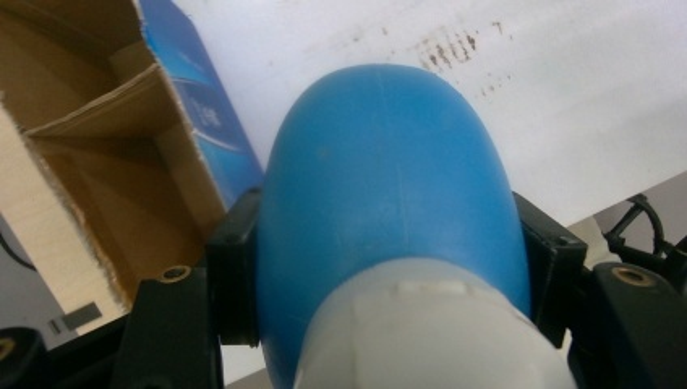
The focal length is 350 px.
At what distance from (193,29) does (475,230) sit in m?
0.377

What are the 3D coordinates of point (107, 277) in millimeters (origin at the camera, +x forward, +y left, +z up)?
(238, 161, -57)

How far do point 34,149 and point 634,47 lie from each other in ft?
1.835

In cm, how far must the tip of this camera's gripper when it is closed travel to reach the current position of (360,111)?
4.2

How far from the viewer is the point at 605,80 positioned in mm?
390

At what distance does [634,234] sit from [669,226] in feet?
0.363

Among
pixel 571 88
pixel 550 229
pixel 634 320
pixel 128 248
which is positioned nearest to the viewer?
pixel 634 320

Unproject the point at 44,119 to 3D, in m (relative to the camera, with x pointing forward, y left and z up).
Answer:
(0.243, 0.208, 0.053)

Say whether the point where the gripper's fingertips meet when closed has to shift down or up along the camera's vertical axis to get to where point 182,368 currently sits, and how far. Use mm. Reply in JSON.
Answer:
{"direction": "down", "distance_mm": 19}

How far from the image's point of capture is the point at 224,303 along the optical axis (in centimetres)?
7.9

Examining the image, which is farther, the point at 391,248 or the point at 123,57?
the point at 123,57

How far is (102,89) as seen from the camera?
0.329 m

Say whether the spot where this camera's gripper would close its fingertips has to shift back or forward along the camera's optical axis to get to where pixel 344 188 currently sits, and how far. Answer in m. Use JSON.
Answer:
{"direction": "back", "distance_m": 0.040}

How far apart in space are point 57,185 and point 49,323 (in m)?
1.237

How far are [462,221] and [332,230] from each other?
27mm

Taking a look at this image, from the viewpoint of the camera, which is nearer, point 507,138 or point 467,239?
point 467,239

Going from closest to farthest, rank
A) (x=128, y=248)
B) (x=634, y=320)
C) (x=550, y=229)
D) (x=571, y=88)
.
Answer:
(x=634, y=320)
(x=550, y=229)
(x=128, y=248)
(x=571, y=88)

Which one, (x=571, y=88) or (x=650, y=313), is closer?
(x=650, y=313)

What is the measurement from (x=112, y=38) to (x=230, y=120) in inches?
5.55

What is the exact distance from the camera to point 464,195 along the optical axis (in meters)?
0.075

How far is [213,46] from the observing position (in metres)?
0.372

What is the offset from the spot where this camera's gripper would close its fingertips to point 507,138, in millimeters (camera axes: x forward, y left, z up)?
(281, -175, 71)

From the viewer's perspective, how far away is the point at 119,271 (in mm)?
244

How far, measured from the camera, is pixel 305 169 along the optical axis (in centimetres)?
7.9

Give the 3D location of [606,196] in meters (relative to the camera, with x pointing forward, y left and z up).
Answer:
(0.406, -0.306, -0.002)

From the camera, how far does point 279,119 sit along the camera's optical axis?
38.4 centimetres

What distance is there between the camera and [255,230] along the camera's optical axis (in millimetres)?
84
